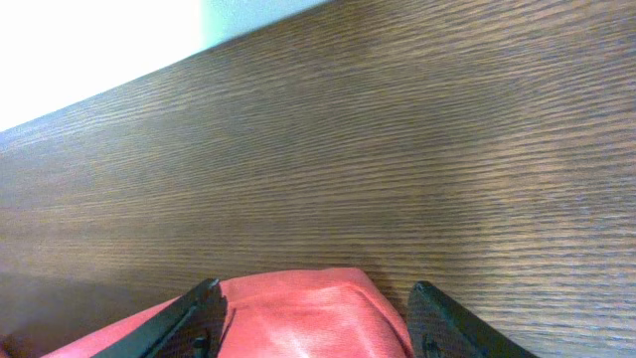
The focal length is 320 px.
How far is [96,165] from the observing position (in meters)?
0.250

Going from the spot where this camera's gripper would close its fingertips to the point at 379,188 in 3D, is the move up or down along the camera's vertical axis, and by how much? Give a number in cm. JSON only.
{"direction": "up", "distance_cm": 3.0}

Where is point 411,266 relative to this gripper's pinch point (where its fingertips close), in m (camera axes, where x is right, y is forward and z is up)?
(0.039, 0.035, -0.001)

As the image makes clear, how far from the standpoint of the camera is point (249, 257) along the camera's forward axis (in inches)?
6.68

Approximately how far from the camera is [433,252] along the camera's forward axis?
12.6 centimetres

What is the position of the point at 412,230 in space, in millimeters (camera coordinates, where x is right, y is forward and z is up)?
(40, 131, -21)

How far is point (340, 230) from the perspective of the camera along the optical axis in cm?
14.6

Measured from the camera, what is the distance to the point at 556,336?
0.106 meters

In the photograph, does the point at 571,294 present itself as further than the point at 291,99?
No

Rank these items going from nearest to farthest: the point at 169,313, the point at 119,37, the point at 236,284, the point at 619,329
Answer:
the point at 169,313 → the point at 619,329 → the point at 236,284 → the point at 119,37

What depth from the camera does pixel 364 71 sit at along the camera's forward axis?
0.148m

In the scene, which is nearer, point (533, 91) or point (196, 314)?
point (196, 314)

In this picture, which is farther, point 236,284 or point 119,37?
point 119,37

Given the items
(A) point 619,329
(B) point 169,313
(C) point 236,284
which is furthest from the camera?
(C) point 236,284

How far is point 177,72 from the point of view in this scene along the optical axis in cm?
21.4

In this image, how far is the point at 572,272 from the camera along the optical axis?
105mm

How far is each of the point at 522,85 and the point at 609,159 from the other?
37 mm

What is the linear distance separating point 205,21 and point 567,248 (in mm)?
194

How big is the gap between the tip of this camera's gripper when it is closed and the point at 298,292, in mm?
54

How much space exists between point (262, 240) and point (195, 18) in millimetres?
124

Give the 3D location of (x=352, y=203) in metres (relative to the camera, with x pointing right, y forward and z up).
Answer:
(0.017, 0.145, -0.011)

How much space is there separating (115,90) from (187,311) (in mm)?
237

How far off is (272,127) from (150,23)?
0.089 meters

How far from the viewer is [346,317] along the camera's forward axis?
13.5cm

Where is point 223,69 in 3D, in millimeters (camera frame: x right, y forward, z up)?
(-55, 193, 65)

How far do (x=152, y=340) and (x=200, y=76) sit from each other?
0.177 m

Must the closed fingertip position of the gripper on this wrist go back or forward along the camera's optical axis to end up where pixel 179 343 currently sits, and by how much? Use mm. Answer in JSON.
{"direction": "back", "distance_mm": 27}
